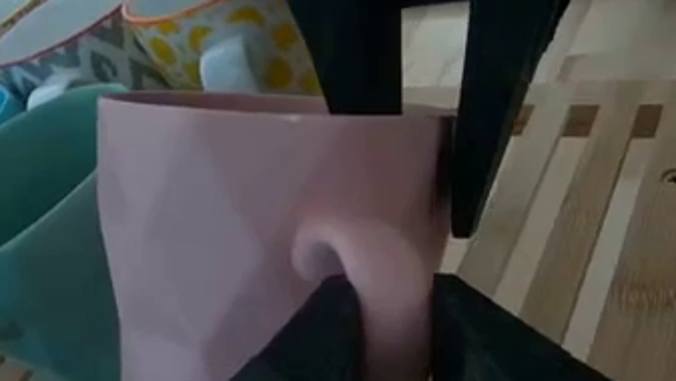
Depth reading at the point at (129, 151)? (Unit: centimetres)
approximately 12.6 cm
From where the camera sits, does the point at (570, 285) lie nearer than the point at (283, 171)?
no
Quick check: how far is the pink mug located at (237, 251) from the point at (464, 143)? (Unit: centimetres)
approximately 4.9 cm
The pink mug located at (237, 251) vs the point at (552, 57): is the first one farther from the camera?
no
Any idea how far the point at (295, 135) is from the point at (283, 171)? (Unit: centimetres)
approximately 0.7 cm
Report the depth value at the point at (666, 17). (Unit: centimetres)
approximately 56.8 cm
